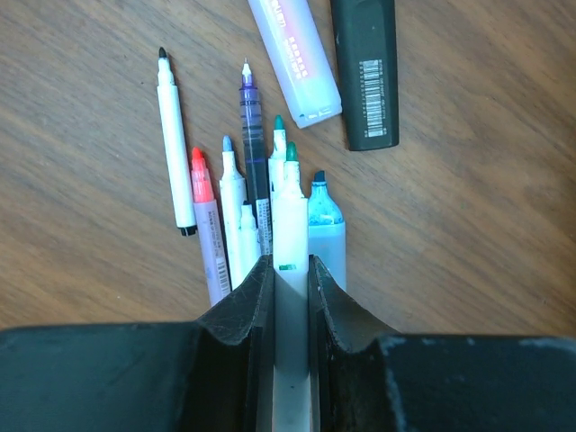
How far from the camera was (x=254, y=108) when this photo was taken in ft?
0.537

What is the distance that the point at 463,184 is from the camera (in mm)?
178

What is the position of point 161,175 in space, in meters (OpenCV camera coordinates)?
(-0.067, -0.023, 0.177)

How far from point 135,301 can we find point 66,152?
3.33 inches

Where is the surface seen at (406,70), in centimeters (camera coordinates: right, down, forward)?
(5.2, -7.1, 16.6)

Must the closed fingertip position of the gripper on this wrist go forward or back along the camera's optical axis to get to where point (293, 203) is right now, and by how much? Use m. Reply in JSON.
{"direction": "back", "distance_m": 0.026}

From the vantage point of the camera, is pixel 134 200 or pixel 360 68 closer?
pixel 360 68

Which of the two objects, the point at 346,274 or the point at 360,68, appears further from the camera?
the point at 346,274

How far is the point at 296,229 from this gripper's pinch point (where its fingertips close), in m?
0.031

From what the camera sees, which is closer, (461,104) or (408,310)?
(461,104)

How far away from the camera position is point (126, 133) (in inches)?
6.78

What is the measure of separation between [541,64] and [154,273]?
0.218m

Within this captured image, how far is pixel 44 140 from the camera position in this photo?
0.567ft

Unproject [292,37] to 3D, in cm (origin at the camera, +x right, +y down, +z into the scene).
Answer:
(-0.1, -7.8, 15.0)

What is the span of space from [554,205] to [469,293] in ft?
0.205

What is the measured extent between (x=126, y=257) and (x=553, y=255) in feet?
0.744

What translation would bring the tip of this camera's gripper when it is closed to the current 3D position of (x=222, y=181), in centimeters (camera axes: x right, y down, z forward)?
(-3.3, -3.7, 2.0)

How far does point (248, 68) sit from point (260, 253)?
0.087 m

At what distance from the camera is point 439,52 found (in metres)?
0.164

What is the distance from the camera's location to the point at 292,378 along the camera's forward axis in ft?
0.385

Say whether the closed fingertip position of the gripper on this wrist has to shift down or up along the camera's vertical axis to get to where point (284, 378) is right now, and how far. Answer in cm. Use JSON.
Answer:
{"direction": "down", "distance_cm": 3.4}

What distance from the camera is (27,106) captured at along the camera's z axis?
0.169 meters

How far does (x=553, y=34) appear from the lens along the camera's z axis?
0.533 ft

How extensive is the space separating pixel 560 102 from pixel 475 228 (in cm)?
7.2

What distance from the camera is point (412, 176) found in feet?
0.581
